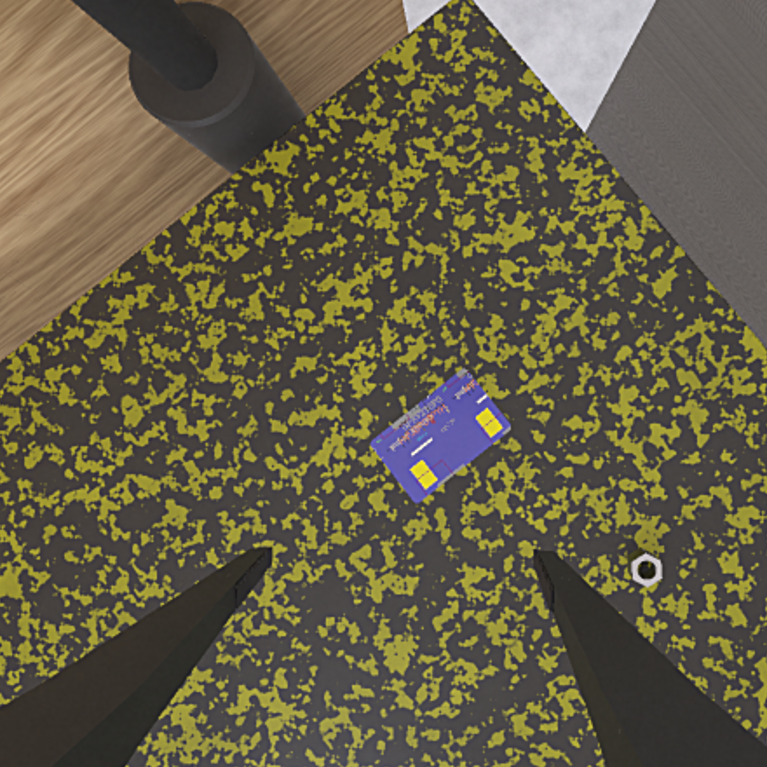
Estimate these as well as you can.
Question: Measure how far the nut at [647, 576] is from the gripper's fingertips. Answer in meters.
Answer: My estimate: 0.272 m.

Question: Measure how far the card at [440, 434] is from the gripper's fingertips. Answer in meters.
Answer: My estimate: 0.218 m.

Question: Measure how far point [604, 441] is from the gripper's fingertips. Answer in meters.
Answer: My estimate: 0.245 m.

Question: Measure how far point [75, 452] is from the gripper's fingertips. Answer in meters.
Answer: My estimate: 0.344 m.

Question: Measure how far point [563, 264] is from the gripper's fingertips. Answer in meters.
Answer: My estimate: 0.259 m.

